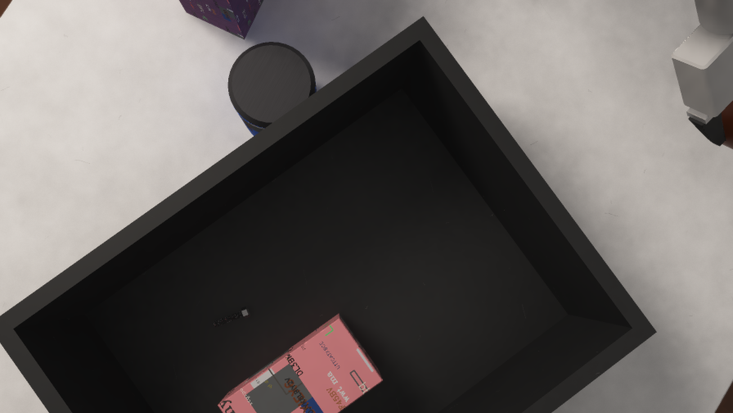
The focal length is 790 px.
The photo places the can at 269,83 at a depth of 66.3 cm.
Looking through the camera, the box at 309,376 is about 68.1 cm away.
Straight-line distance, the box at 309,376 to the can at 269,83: 25.2 cm.
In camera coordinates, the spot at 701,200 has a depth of 78.2 cm.
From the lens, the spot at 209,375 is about 74.8 cm away.
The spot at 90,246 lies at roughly 75.6 cm from the camera.
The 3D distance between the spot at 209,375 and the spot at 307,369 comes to 12.0 cm.
